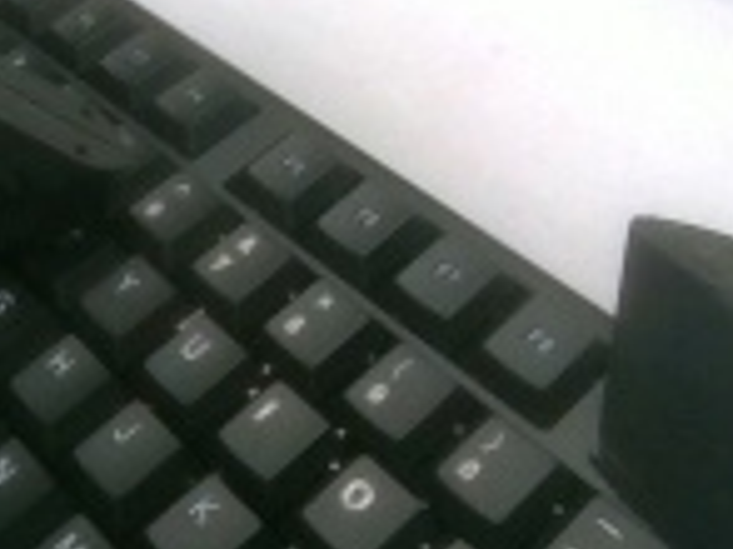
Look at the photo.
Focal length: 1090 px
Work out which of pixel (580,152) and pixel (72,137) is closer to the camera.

Pixel (72,137).

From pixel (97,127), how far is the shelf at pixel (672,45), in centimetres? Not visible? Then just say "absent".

absent

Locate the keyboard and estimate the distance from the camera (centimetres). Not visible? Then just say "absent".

(286,361), 18.3 centimetres

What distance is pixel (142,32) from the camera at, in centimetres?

23.1 centimetres.

